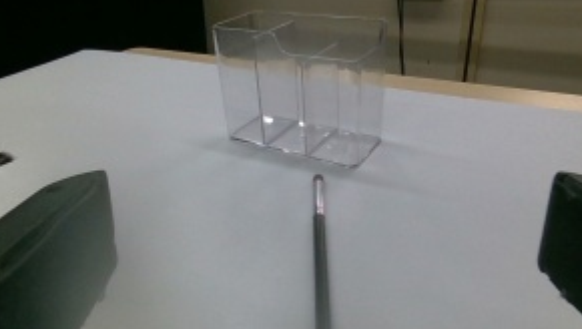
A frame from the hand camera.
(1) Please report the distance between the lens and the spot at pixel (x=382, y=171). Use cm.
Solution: It's 33cm away.
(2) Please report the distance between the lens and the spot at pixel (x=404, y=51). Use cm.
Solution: It's 156cm away.
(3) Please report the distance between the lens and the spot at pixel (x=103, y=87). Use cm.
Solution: It's 54cm away.
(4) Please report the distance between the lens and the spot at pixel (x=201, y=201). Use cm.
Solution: It's 31cm away.
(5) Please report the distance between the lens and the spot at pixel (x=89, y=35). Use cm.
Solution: It's 132cm away.
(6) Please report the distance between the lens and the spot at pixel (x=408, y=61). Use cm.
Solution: It's 158cm away.
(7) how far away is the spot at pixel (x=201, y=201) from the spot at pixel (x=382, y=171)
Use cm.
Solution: It comes to 13cm.
